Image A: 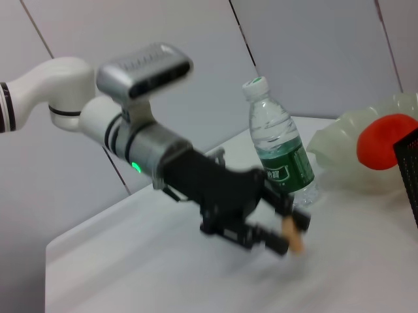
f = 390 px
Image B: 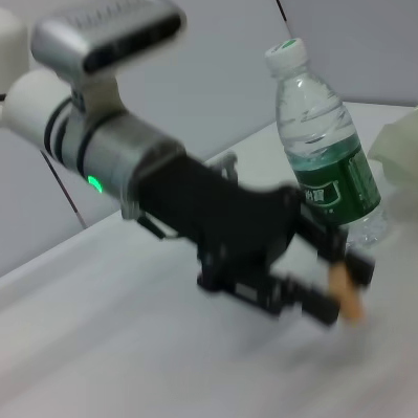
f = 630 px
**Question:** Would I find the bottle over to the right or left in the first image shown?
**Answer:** right

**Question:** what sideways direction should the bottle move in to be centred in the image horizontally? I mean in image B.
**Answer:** left

